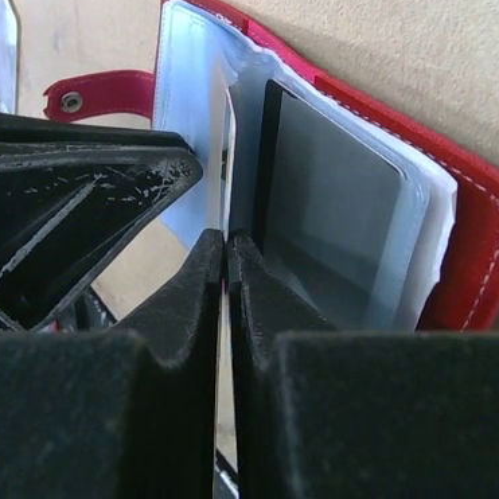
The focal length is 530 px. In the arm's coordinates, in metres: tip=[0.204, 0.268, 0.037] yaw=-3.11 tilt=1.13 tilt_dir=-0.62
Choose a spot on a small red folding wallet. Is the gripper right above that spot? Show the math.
Small red folding wallet: pixel (496, 219)
Where the gripper would land: (299, 221)
Offset right in the picture ≈ 0.069 m
Offset up in the picture ≈ 0.026 m
Picture right, in the arm's axes = (cos(yaw), sin(yaw)) = (cos(-3.11), sin(-3.11)) = (-1.000, -0.032)
Picture up, in the arm's axes = (-sin(yaw), cos(yaw)) = (0.032, -1.000)
Move = offset right * picture right + offset up * picture up = 0.069 * (-1.000, -0.032) + 0.026 * (0.032, -1.000) = (-0.068, -0.028) m
Goal = tip + move = (0.204, 0.268) + (-0.068, -0.028) = (0.136, 0.240) m
Length of the move = sqrt((-0.068)^2 + (-0.028)^2) = 0.074 m
Lined up (within 0.02 m)? 0.074 >= 0.02, so no
